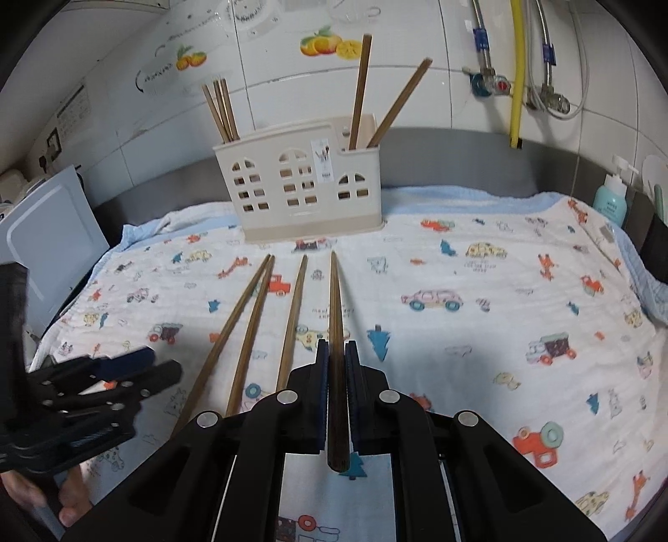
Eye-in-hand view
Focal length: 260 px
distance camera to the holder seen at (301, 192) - 28.7 centimetres
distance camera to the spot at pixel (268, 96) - 32.7 centimetres
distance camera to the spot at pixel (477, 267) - 24.5 centimetres
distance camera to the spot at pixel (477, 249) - 26.6 centimetres
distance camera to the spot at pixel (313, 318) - 22.5 centimetres
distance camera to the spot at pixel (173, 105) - 31.9 centimetres
